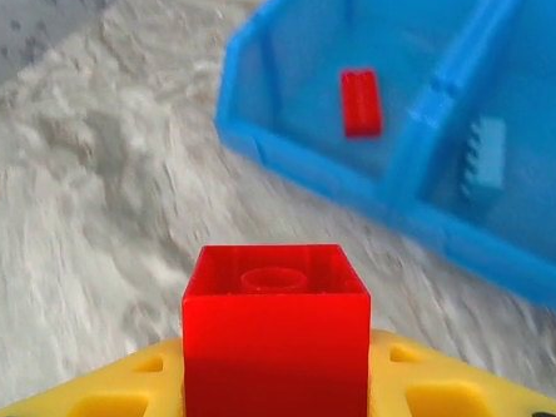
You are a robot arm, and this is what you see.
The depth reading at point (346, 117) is 0.42 meters.
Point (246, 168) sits 0.43 meters from the camera.
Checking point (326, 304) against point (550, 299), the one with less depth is point (326, 304).
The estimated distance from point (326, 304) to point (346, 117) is 0.36 meters.
